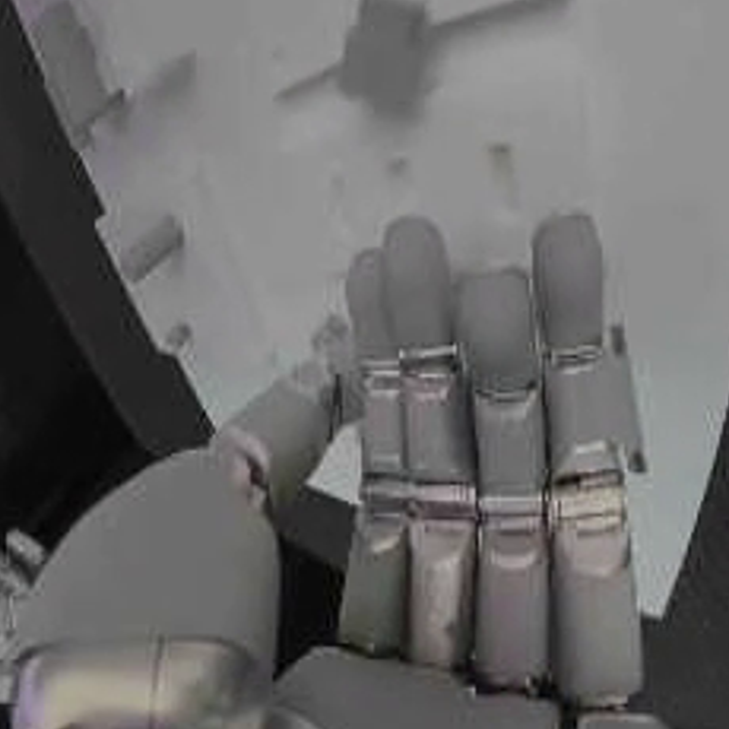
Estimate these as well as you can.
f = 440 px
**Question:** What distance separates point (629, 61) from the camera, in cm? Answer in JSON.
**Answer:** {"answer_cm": 9.6}

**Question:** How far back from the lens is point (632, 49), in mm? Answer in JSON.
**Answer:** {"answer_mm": 94}

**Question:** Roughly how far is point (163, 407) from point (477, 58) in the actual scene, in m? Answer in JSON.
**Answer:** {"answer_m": 0.432}

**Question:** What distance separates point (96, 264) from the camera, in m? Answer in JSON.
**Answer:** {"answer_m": 0.350}

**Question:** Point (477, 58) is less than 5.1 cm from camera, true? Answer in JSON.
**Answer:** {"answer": false}

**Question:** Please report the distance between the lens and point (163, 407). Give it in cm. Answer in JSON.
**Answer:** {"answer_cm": 44.5}

